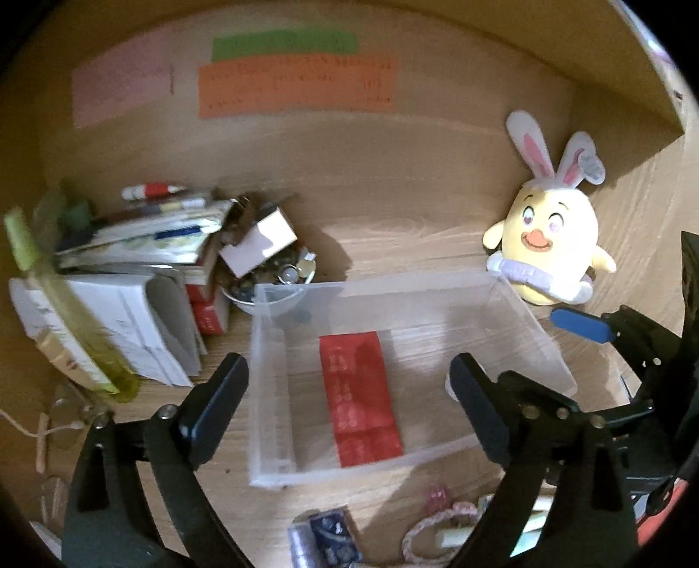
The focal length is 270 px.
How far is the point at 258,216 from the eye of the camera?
23.6 cm

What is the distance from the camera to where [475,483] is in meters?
0.17

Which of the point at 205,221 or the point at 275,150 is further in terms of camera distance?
the point at 275,150

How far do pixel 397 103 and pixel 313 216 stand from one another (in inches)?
6.63

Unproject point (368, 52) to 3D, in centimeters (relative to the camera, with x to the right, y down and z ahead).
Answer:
(2.0, -23.8, 20.0)

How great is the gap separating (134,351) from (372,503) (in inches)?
9.56

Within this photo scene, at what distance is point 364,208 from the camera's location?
32.7 cm

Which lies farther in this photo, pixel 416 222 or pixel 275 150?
pixel 416 222

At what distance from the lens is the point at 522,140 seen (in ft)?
0.90

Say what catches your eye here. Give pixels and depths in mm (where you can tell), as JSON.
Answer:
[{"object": "small box", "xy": [258, 240], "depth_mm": 240}, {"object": "pink sheet", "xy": [120, 94]}, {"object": "orange sheet", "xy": [297, 85], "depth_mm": 214}]

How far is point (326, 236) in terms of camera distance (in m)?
0.34

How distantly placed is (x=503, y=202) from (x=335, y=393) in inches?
14.65

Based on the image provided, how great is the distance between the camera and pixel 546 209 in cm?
26.9

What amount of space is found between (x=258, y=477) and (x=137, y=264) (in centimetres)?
16.9

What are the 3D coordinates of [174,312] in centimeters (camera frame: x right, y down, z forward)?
(-14.8, 2.5, 19.2)

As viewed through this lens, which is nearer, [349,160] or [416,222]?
[349,160]

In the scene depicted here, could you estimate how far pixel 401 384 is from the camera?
0.807 ft

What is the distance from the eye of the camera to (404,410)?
22.4cm
